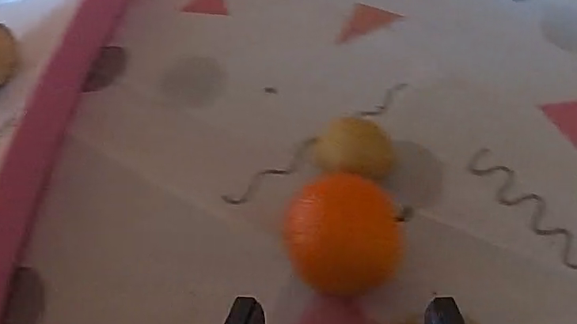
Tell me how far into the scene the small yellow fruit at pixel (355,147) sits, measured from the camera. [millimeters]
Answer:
169 millimeters.
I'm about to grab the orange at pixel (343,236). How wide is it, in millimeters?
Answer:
34 millimeters.
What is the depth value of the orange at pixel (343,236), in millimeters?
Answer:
141 millimeters.
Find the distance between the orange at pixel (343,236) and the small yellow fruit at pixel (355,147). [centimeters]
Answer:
4.0 centimeters.
